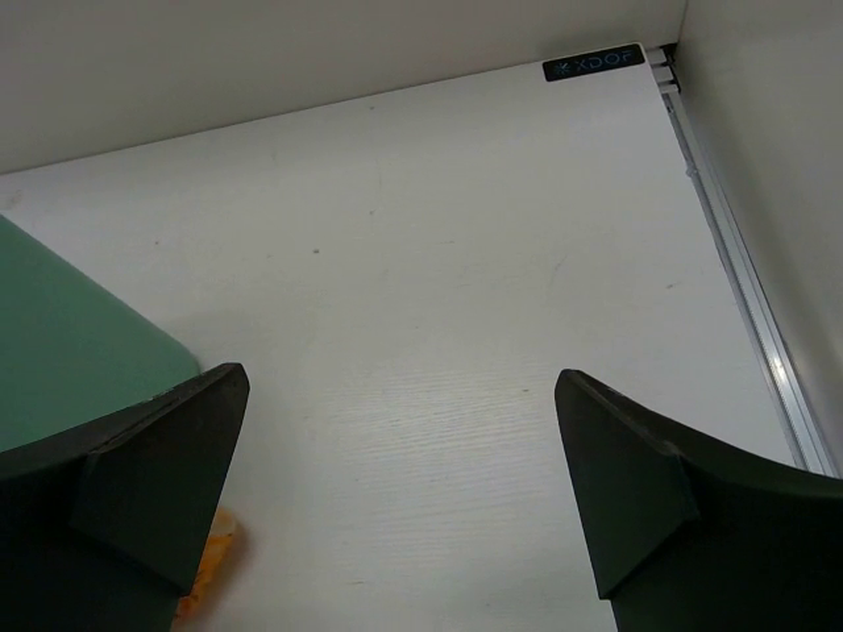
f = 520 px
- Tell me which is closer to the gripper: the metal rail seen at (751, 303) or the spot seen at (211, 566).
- the spot seen at (211, 566)
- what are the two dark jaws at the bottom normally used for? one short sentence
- They're used to grip and pick up objects.
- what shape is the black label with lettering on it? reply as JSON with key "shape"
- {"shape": "rectangle"}
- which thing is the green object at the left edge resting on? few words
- the white work surface
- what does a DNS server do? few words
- translates domain names to IP addresses
